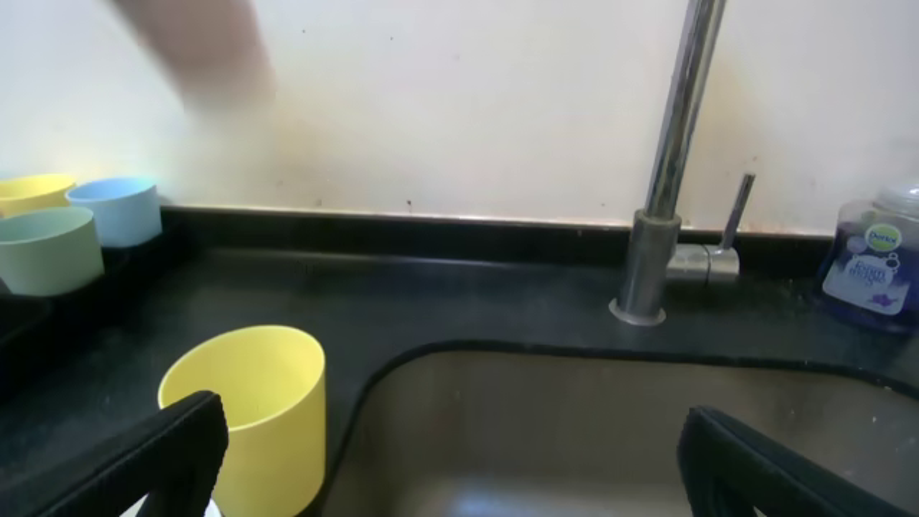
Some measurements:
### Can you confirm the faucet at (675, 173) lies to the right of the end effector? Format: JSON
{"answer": true}

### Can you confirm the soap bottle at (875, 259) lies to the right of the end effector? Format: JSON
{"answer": true}

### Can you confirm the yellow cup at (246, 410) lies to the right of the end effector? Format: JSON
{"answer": false}

